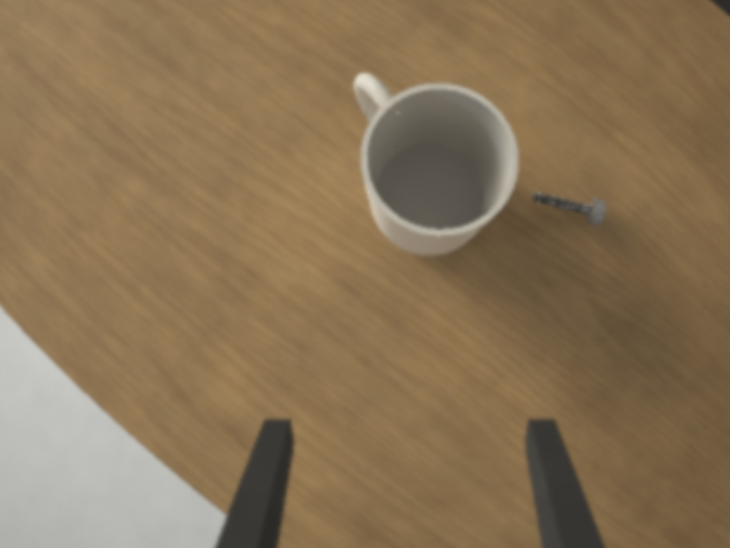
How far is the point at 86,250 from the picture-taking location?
43.4cm

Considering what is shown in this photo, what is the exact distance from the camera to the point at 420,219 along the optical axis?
0.417 metres

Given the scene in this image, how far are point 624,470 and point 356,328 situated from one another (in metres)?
0.224

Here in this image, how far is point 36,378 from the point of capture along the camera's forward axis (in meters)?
1.234

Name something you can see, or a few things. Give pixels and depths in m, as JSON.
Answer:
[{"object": "bolt", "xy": [570, 205], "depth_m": 0.403}, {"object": "mug", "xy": [434, 162], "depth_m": 0.419}]

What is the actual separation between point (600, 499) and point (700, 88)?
1.084 ft

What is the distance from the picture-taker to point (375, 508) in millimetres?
411

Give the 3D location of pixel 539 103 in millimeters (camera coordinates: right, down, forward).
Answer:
(127, -127, 421)

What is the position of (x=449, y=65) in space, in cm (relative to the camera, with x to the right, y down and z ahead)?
(6.0, -15.4, 42.6)

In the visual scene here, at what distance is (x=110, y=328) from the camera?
429mm

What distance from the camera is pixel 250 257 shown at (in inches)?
16.77

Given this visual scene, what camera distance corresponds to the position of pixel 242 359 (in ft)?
1.385

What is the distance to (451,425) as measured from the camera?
1.350 feet
